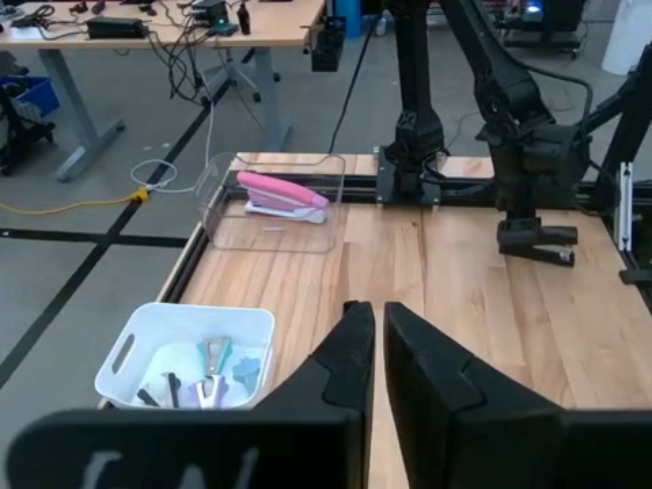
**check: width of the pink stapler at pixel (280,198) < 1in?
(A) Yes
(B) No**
(B)

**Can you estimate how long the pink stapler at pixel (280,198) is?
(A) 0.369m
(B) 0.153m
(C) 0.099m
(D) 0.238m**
(B)

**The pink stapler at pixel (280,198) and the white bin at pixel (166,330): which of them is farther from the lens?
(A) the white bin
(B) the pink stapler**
(B)

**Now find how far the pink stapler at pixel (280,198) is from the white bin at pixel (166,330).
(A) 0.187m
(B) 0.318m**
(B)

